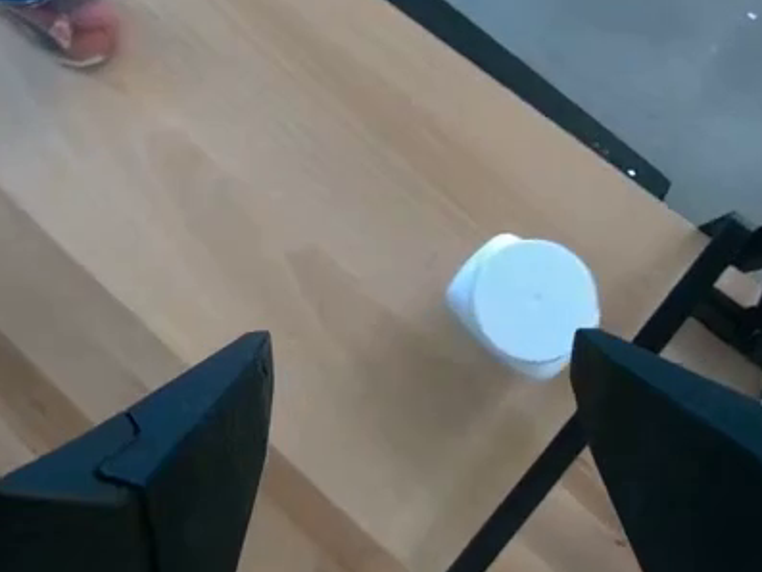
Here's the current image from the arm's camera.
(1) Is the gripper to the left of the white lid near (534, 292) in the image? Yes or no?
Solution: yes
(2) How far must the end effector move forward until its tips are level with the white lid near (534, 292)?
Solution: Around 3.2in to go.
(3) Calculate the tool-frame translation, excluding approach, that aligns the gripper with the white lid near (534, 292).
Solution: It's 1.6in to the right and 1.0in down.
